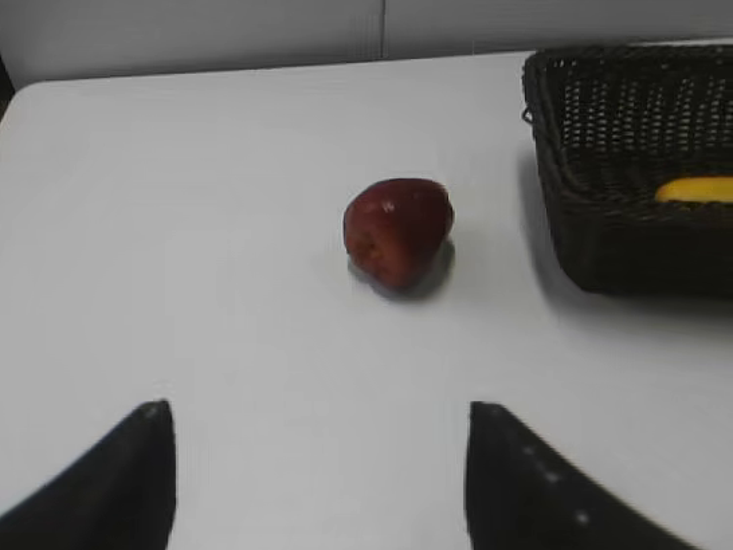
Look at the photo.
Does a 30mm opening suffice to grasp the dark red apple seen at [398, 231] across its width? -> no
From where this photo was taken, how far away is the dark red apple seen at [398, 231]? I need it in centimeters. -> 42.6cm
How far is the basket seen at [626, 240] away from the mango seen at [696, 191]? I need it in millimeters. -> 100mm
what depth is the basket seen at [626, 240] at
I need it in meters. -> 0.405m
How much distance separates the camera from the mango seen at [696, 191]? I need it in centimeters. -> 46.0cm
